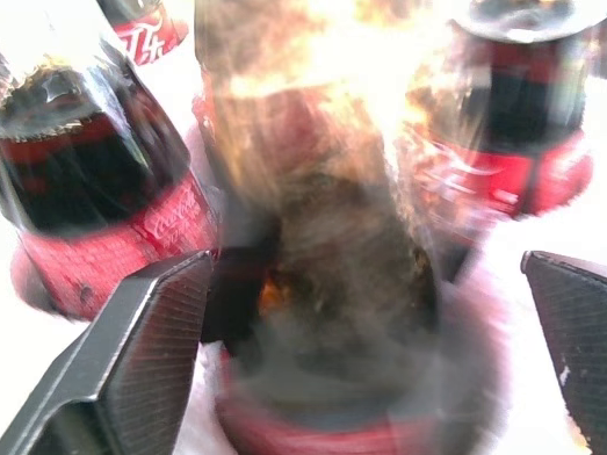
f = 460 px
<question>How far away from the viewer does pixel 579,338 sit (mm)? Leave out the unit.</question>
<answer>82</answer>
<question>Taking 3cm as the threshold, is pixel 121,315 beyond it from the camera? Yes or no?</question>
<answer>yes</answer>
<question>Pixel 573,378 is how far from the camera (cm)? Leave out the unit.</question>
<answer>8.3</answer>
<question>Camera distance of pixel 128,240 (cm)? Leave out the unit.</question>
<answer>12.0</answer>
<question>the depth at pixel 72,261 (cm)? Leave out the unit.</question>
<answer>12.3</answer>
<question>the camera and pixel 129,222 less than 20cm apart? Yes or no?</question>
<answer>yes</answer>
